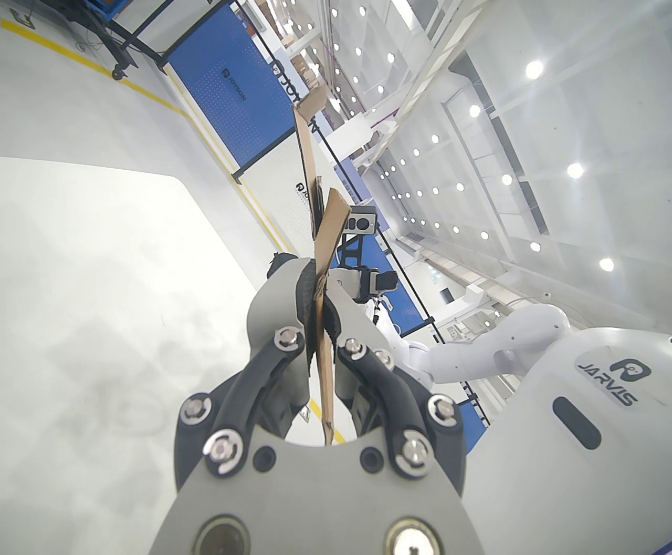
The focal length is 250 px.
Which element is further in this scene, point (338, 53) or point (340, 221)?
point (338, 53)

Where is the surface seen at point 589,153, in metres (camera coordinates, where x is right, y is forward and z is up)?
(3.657, 3.095, 1.739)

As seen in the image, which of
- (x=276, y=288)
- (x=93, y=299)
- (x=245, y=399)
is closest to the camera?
(x=245, y=399)

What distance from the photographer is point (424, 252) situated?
7.129 m

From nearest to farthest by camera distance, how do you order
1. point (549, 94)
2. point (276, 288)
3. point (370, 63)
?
point (276, 288) → point (549, 94) → point (370, 63)

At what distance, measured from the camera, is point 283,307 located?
104 mm

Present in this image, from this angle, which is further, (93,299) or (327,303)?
(93,299)

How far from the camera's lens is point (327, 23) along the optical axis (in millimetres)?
4875

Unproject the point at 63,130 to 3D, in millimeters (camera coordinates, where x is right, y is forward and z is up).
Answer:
(-1234, 1085, 725)

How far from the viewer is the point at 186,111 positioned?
2.667 meters

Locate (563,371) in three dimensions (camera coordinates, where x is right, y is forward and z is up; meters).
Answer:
(0.296, 0.288, -0.109)

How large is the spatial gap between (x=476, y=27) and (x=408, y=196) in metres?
4.212

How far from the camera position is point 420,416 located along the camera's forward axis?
0.068 meters

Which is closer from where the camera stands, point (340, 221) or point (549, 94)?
point (340, 221)

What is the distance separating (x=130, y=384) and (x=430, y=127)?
7.062m

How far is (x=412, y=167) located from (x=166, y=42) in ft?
20.556

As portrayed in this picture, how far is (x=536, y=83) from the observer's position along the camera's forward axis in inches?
123.64

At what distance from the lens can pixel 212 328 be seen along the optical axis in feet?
1.634

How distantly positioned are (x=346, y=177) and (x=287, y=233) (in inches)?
38.21

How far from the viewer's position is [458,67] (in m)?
4.172

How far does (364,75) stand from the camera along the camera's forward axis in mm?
6043

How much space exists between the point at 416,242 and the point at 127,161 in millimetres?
7191

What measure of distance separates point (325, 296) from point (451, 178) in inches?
284.56
